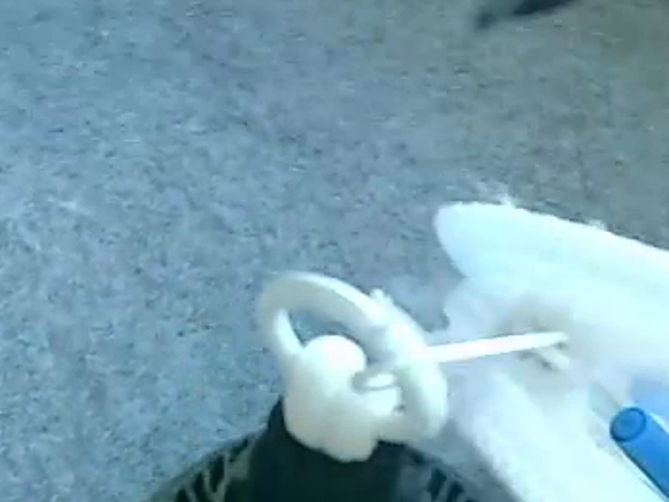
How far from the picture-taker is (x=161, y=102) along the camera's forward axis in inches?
14.99

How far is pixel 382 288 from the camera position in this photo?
0.325 meters

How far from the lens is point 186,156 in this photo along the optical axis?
1.185 feet

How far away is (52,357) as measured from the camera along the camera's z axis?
292 mm

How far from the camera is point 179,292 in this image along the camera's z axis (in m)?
0.315

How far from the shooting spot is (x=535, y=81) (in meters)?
0.422

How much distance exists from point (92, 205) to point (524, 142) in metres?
0.188

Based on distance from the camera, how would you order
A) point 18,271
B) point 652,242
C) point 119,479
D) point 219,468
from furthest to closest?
point 652,242 → point 18,271 → point 119,479 → point 219,468

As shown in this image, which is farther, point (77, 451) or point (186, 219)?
point (186, 219)

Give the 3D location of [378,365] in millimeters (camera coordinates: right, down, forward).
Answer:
(5, 13, 94)

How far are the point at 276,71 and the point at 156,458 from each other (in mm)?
201

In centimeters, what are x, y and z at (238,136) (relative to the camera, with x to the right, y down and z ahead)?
(-4.0, -4.8, 37.2)

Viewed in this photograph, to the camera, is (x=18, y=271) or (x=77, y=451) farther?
(x=18, y=271)

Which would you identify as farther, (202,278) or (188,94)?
(188,94)

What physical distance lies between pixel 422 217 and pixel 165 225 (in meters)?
0.102

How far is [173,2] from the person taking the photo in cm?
43.1

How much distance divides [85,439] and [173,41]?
20.8cm

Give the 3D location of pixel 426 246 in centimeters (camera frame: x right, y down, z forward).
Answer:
(3.7, -0.2, 34.2)

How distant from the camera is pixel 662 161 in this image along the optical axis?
1.278ft

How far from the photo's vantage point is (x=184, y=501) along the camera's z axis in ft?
0.345

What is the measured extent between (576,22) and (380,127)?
0.147 metres

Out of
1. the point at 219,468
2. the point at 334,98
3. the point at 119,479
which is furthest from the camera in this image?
the point at 334,98

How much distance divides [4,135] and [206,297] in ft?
0.378
